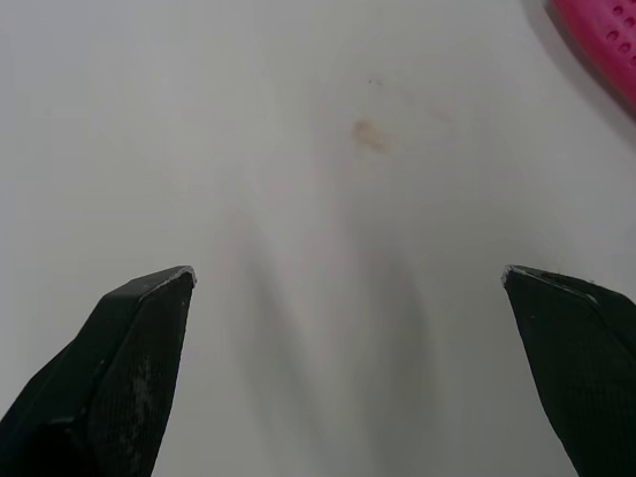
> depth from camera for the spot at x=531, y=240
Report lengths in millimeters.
approximately 133mm
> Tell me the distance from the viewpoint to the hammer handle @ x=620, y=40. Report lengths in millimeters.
approximately 125mm
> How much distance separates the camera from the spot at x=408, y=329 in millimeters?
approximately 139mm
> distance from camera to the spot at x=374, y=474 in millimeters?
approximately 137mm
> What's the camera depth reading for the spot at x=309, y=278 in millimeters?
approximately 143mm
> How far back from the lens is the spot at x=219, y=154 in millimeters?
approximately 149mm
